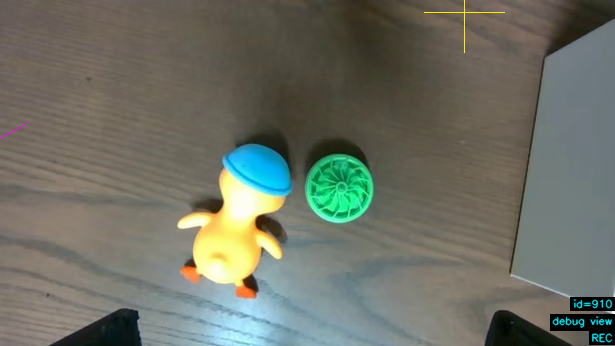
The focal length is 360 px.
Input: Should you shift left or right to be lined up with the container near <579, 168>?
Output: right
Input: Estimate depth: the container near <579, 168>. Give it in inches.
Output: I'd estimate 9.6 inches.
